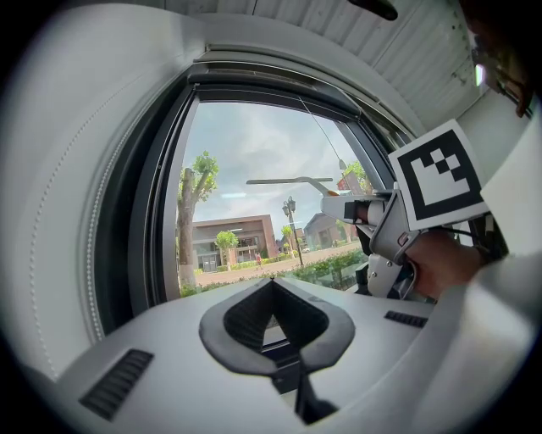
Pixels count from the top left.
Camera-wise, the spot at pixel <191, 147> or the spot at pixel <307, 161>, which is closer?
The spot at pixel <191, 147>
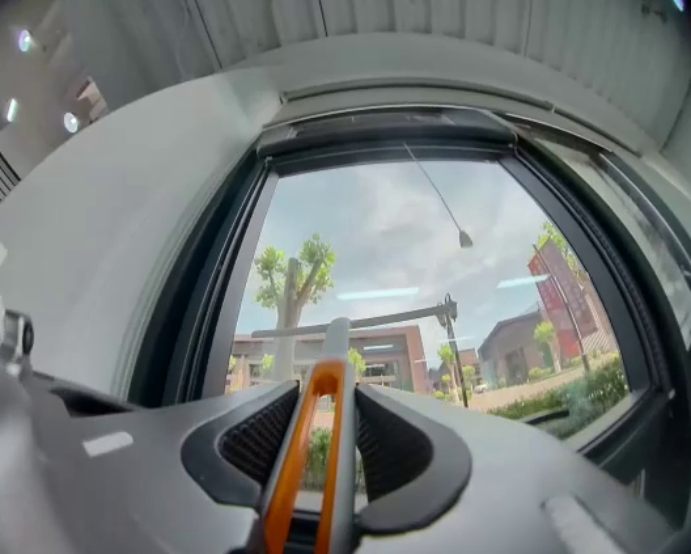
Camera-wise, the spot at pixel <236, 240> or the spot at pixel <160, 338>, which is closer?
The spot at pixel <160, 338>
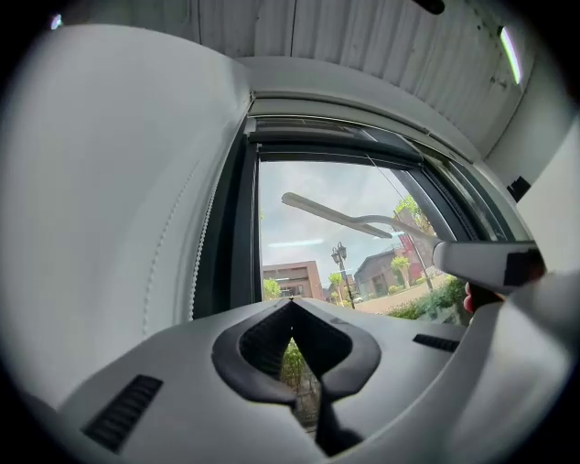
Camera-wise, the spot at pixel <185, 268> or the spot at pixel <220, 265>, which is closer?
The spot at pixel <185, 268>
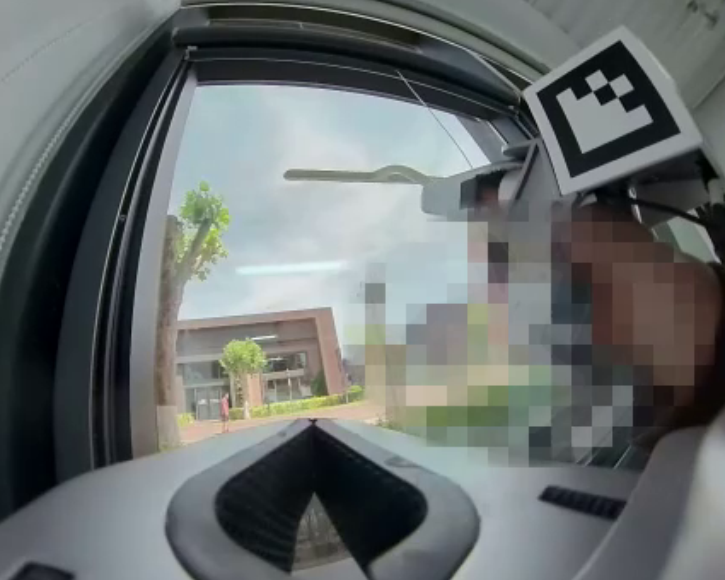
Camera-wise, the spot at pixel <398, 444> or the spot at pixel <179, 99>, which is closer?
The spot at pixel <398, 444>
